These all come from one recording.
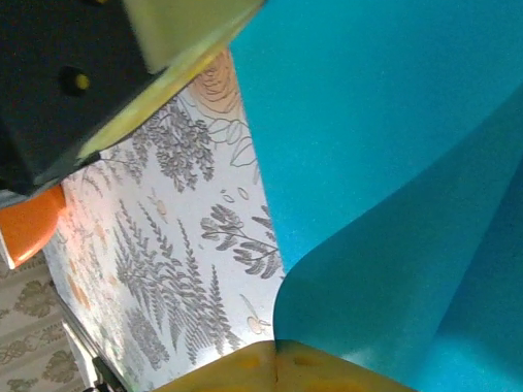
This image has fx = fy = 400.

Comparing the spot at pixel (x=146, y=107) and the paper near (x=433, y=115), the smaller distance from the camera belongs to the paper near (x=433, y=115).
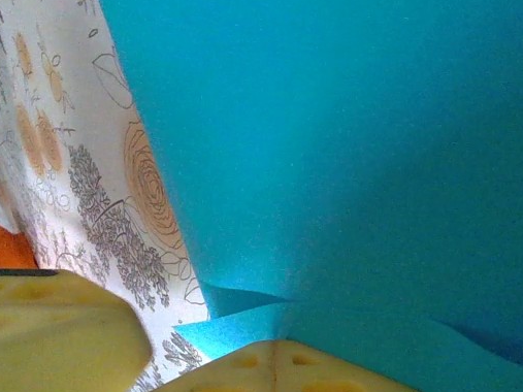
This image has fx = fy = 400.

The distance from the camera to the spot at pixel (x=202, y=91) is 83 mm.
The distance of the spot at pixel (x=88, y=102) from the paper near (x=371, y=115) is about 115 mm.
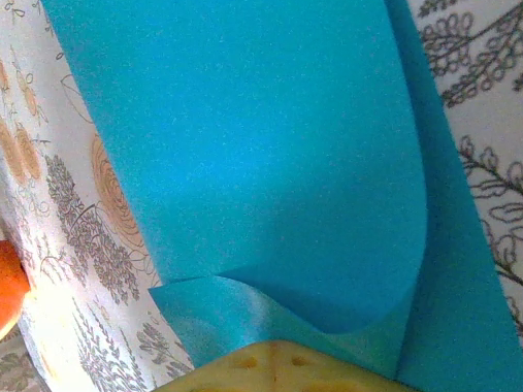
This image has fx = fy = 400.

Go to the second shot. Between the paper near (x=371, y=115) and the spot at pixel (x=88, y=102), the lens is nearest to the paper near (x=371, y=115).
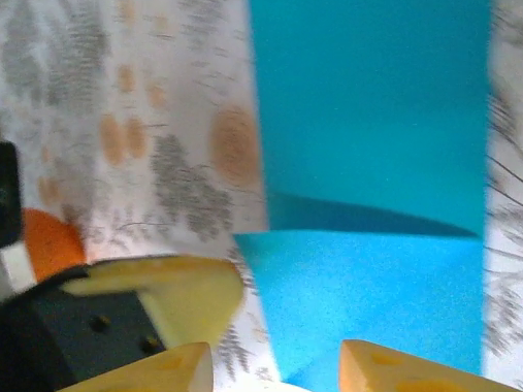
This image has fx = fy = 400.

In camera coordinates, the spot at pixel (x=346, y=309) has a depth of 173 mm.
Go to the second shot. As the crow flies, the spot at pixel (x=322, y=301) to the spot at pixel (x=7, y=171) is 319 mm.
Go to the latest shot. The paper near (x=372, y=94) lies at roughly 145 mm from the camera.
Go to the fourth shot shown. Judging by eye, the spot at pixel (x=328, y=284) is 178 mm from the camera.
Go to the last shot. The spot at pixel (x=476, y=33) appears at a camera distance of 117 mm.
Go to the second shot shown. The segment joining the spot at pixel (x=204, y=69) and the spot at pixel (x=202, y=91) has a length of 4 mm.
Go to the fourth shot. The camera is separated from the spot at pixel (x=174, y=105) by 239 mm.
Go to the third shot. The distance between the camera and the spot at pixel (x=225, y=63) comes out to 76 mm.
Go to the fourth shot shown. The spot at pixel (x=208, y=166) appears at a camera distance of 226 mm.
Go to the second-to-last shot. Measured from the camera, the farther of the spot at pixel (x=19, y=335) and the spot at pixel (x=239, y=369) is the spot at pixel (x=19, y=335).
